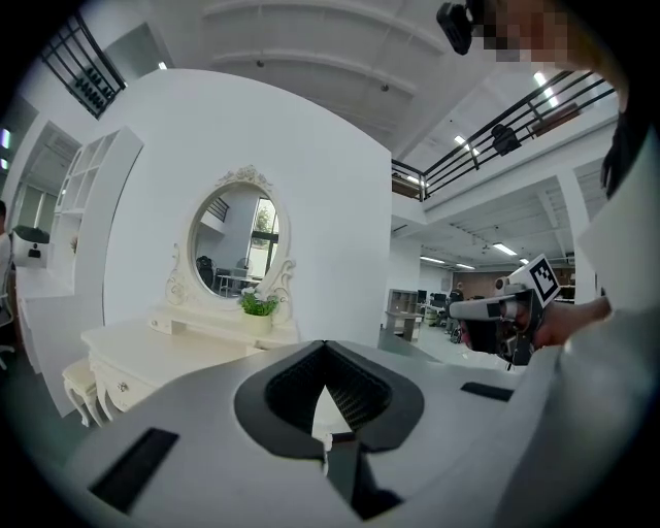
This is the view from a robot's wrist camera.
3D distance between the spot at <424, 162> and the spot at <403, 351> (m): 5.16
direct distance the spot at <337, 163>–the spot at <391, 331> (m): 4.30
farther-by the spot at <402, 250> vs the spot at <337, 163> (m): 3.58
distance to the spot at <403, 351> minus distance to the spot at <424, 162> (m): -0.96
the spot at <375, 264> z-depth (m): 0.85
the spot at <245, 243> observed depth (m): 0.73
